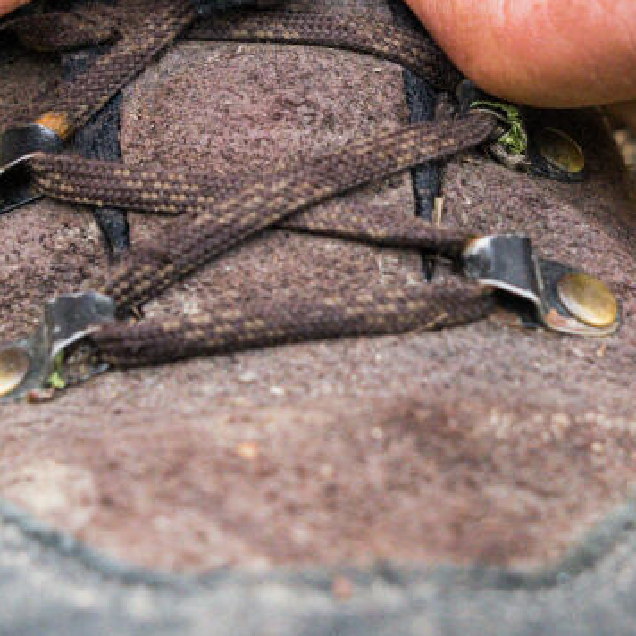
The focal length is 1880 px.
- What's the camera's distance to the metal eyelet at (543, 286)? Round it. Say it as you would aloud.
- Twenty centimetres
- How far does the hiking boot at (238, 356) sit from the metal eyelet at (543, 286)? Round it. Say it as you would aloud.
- Three centimetres
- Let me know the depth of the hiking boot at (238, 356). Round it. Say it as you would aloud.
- Twenty centimetres
